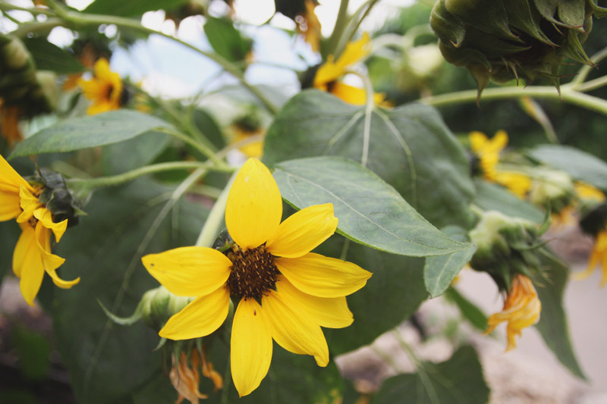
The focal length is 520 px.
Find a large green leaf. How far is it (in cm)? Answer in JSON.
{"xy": [109, 278], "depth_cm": 26.0}
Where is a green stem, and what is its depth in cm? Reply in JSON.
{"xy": [136, 173], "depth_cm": 21.5}
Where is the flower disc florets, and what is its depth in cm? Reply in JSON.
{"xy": [251, 272], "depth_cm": 17.6}
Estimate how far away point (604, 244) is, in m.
0.337
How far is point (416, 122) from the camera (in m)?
0.241
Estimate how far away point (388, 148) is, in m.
0.231
